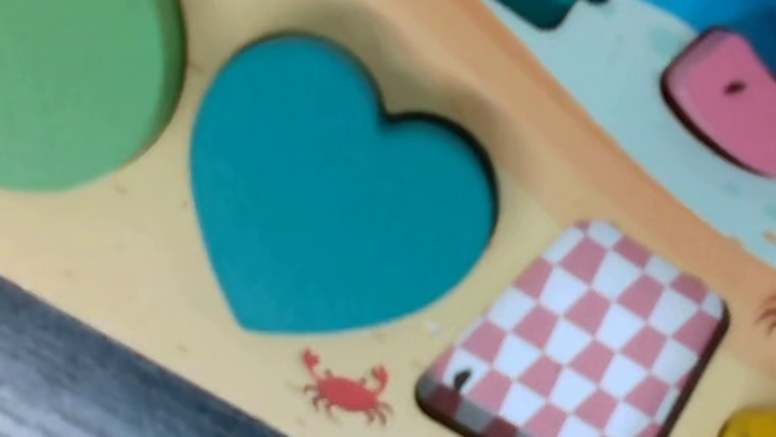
**Planning a pinch grasp: is the heart at (343, 213) narrower than the 0.06 m finger gap? (Y/N)**
Y

**So how far away from us is the heart at (343, 213) in this picture? Reply in plain English.**
It's 0.123 m away.

